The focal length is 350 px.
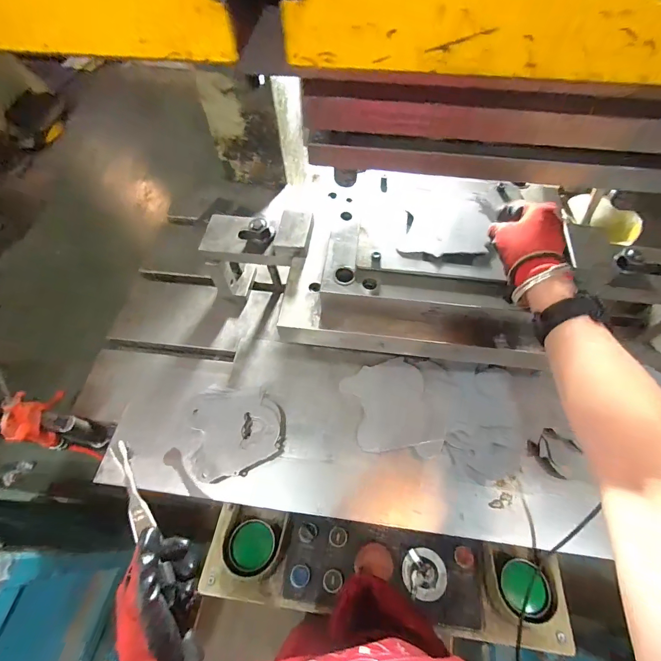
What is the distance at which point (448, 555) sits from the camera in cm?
52.9

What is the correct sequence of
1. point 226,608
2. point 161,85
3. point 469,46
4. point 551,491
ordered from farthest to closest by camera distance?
point 161,85
point 226,608
point 551,491
point 469,46

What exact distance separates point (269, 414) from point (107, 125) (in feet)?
8.29

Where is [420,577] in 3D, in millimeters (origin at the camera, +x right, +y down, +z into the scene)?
(136, 370, 508)

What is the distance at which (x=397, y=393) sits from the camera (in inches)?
22.79

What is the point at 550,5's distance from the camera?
0.13 meters

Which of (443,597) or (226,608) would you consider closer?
(443,597)

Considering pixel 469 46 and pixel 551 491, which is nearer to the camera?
pixel 469 46

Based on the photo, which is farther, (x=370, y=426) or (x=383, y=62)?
(x=370, y=426)

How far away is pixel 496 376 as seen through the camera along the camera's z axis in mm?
553

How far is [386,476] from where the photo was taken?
0.53 meters

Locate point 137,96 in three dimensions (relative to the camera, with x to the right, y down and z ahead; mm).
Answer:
(-1137, -1373, 2159)

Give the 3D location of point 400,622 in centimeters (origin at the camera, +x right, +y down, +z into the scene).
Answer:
(8.8, 36.6, 42.3)

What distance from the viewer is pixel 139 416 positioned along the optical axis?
58.6cm

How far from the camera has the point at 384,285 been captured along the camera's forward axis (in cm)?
48.4

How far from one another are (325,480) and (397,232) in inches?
15.31

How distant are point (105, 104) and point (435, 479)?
8.902 feet

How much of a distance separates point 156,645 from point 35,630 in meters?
0.60

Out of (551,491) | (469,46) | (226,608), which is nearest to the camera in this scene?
(469,46)

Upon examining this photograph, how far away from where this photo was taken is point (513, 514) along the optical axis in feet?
1.63

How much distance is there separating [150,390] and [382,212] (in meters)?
0.51

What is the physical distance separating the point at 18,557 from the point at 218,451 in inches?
12.81

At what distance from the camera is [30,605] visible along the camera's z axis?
2.230 feet
